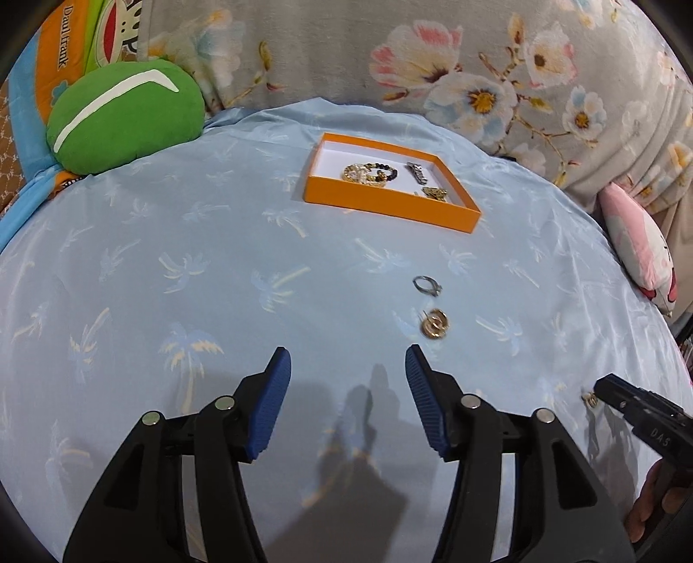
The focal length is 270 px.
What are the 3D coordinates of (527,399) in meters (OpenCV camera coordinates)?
(0.131, 0.086, 0.147)

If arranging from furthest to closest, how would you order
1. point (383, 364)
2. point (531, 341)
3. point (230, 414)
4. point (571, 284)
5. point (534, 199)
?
1. point (534, 199)
2. point (571, 284)
3. point (531, 341)
4. point (383, 364)
5. point (230, 414)

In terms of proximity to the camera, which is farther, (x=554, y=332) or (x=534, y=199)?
(x=534, y=199)

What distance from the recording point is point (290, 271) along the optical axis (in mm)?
198

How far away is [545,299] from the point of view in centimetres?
23.7

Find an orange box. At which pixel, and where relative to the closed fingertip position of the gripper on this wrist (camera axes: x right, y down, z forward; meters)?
(390,204), offset (0.048, -0.118, 0.148)

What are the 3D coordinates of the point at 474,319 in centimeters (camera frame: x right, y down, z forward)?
(10.3, 3.1, 19.6)

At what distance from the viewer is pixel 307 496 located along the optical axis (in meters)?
0.09

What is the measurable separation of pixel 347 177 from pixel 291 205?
0.10 m

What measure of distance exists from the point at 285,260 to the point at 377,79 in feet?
1.55

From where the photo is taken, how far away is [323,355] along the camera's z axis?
153 millimetres

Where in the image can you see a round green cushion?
[126, 115]

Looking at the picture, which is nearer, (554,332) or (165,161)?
(554,332)

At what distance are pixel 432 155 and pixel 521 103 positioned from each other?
0.31 metres

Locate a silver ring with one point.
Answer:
(427,286)

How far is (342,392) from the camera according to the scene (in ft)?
0.45

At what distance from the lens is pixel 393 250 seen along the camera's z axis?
0.24 m

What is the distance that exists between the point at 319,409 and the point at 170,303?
12.1cm

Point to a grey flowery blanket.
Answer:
[433,56]

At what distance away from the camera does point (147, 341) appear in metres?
0.13

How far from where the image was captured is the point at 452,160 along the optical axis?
44.7 cm

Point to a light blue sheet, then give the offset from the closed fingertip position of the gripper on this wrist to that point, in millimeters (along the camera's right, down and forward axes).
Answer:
(173, 260), offset (-139, -51, 51)
